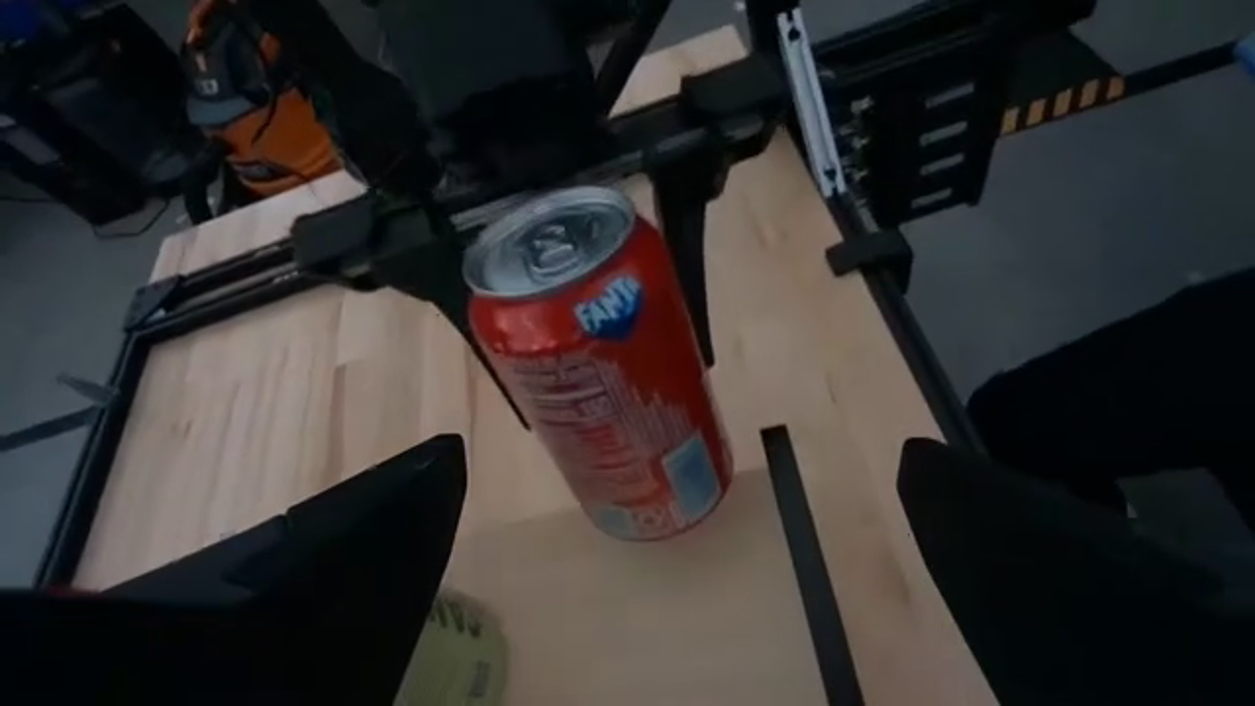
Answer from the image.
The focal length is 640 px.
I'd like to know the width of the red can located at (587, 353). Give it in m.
0.061 m
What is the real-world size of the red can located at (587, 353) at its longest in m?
0.132 m
